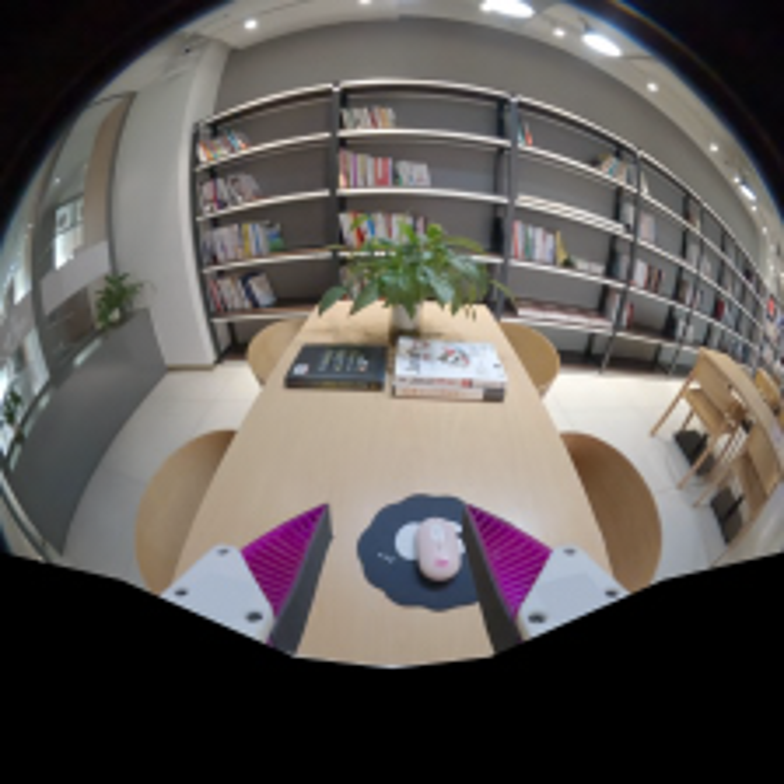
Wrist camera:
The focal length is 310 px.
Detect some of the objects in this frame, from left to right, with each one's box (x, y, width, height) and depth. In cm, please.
1. wooden chair: [136, 430, 98, 165], 54.0 cm
2. wooden desk: [178, 304, 431, 361], 57.1 cm
3. wooden chair: [248, 318, 56, 67], 106.0 cm
4. white book: [248, 273, 28, 35], 210.4 cm
5. black book: [284, 343, 104, 49], 76.7 cm
6. black mouse pad: [357, 494, 119, 115], 40.1 cm
7. white book: [396, 336, 112, 52], 74.7 cm
8. white book: [410, 164, 20, 25], 163.8 cm
9. pink computer mouse: [416, 518, 46, 63], 36.6 cm
10. wooden chair: [500, 322, 60, 74], 103.3 cm
11. wooden chair: [560, 434, 102, 158], 52.5 cm

